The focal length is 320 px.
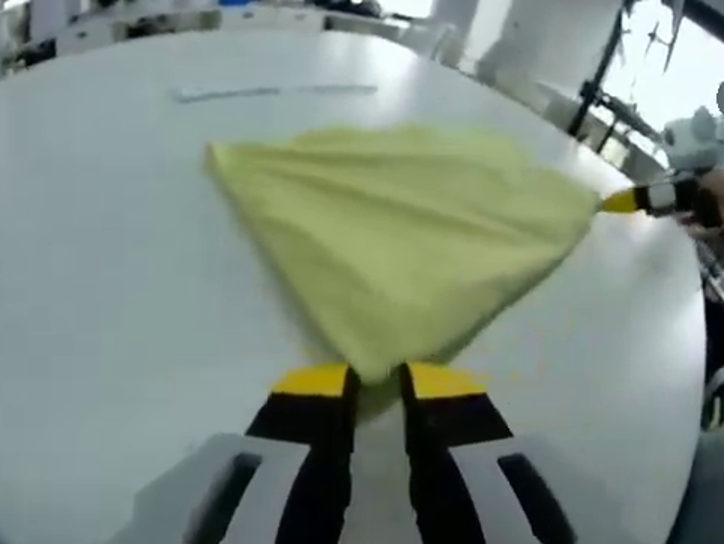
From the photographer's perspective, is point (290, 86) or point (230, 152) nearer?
point (230, 152)

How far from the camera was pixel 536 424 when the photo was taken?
12.3 centimetres

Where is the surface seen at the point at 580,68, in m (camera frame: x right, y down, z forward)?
(2.944, -2.620, 2.864)

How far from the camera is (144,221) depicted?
0.515 ft

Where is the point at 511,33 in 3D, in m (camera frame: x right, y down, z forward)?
(2.204, -3.431, 3.336)

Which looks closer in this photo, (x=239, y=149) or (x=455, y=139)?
(x=239, y=149)

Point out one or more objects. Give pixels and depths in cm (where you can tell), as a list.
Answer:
- yellow cloth (401,226): 19.6 cm
- tabletop (63,266)

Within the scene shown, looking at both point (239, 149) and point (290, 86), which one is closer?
point (239, 149)

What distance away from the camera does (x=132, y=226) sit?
0.152 m

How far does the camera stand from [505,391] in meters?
0.134

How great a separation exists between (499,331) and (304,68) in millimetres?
475

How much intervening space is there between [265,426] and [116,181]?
0.672 ft

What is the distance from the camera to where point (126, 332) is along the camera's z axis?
113 millimetres

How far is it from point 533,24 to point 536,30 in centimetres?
11.0

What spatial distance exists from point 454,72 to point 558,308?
77.4cm

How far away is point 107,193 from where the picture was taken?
0.163 meters

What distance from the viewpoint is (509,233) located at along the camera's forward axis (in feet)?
0.710

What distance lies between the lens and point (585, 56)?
2725 millimetres
